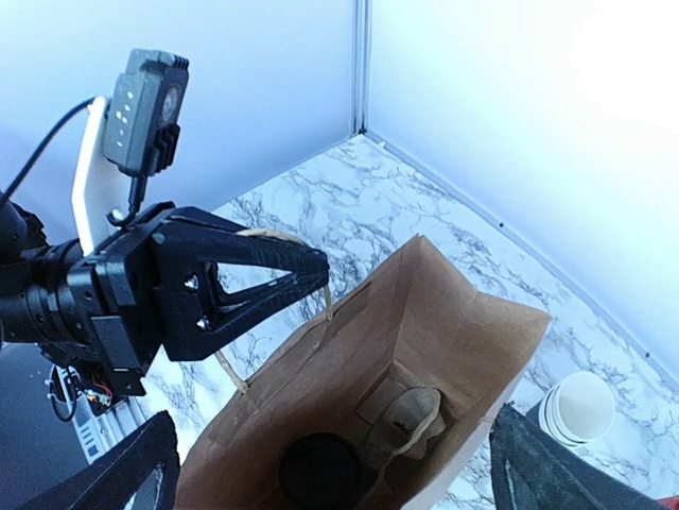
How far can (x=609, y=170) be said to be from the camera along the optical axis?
1.478 feet

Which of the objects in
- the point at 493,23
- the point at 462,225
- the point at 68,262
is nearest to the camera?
the point at 68,262

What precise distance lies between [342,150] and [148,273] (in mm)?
742

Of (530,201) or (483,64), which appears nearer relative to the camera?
(483,64)

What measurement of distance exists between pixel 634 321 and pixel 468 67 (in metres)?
0.566

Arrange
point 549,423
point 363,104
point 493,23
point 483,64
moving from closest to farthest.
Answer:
point 549,423 < point 493,23 < point 483,64 < point 363,104

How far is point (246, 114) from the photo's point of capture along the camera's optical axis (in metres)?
0.694

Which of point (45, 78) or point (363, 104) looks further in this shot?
point (363, 104)

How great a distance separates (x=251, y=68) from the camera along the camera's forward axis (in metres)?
0.632

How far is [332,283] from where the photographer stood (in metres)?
0.610

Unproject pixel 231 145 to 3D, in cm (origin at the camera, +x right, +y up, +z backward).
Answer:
(-20.5, 22.1, -72.0)

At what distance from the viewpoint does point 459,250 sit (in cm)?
64.8

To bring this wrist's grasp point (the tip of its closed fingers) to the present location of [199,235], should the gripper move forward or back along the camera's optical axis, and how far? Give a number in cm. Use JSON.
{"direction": "forward", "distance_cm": 5.9}

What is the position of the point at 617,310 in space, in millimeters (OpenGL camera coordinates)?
(542, -111, -536)

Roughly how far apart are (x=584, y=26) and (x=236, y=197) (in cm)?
76.0

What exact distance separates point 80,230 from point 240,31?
0.582 m

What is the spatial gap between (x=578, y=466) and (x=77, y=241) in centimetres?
22.0

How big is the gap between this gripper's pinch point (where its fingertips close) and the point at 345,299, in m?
0.157

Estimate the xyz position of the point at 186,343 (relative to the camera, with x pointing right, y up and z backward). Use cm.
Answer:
(-6.7, -4.3, -15.8)

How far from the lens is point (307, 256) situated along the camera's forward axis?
16.8 centimetres

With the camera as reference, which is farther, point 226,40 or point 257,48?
point 257,48

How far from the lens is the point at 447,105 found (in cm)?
66.9

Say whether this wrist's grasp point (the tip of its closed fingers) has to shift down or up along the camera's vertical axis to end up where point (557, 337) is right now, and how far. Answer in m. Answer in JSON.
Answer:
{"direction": "down", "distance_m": 0.093}

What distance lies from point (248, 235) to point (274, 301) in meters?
0.033

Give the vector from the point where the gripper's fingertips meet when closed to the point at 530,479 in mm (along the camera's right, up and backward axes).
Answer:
(50, -6, 23)

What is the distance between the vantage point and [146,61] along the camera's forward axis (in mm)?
117

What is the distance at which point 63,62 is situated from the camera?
393 mm
